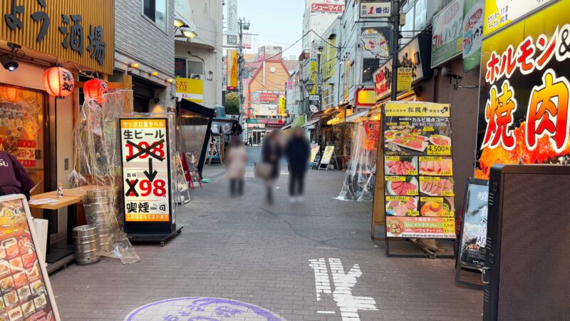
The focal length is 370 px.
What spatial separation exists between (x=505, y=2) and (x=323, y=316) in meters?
5.65

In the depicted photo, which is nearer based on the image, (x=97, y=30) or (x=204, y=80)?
(x=97, y=30)

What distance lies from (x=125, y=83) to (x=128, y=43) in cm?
249

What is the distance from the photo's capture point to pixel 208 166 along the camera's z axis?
59.2ft

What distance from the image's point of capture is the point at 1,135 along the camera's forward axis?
697cm

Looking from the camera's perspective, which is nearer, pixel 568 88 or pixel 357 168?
pixel 568 88

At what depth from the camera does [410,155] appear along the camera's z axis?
7176mm

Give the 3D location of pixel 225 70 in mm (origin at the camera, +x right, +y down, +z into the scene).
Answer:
(-4904, -7371, 30719)

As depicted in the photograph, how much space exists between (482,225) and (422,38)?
6492mm

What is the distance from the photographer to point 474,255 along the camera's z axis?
5.82 m

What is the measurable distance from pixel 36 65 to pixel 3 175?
279 centimetres

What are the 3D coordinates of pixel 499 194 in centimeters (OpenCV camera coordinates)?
(186, 29, 324)

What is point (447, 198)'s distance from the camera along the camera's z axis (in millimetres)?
7062

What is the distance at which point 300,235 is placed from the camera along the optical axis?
8711 mm

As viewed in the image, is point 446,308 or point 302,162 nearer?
point 302,162

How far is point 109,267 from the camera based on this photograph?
21.1ft

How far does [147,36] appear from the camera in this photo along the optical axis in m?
11.1

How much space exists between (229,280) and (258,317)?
49.6 inches

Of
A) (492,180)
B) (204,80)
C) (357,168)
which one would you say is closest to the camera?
(492,180)

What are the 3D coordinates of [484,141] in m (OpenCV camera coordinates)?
(3.53, -0.33, 6.57)

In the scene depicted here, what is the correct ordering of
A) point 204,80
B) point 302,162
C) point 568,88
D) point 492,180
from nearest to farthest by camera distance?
point 302,162 < point 492,180 < point 568,88 < point 204,80

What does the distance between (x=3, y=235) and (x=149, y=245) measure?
4209 mm

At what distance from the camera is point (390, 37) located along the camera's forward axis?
1505 cm
